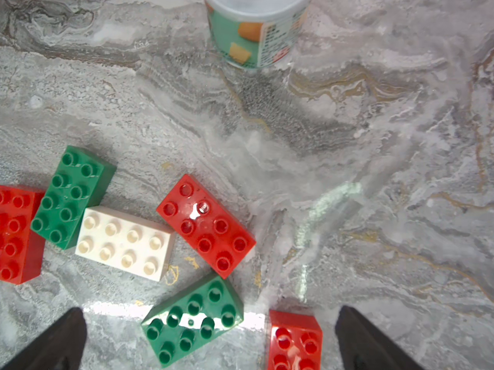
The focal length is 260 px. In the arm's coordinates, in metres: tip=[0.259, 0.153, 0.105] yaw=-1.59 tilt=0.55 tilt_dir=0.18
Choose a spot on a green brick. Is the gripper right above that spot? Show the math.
Green brick: at (83, 174)
Going straight down, the gripper lands at: (223, 268)
Error right in the image ≈ -0.096 m
Error up in the image ≈ 0.056 m
Image right, in the arm's axes = (cos(yaw), sin(yaw)) = (cos(-1.59), sin(-1.59)) = (-0.019, -1.000)
Image up, in the arm's axes = (-sin(yaw), cos(yaw)) = (1.000, -0.019)
Move = error right × image right + error up × image up = -0.096 × (-0.019, -1.000) + 0.056 × (1.000, -0.019) = (0.058, 0.095) m
Goal = tip + move = (0.259, 0.153) + (0.058, 0.095) = (0.317, 0.248) m
Distance to move = √(0.058² + 0.095²) = 0.111 m
Lined up (within 0.02 m)? 0.111 ≥ 0.02, so no
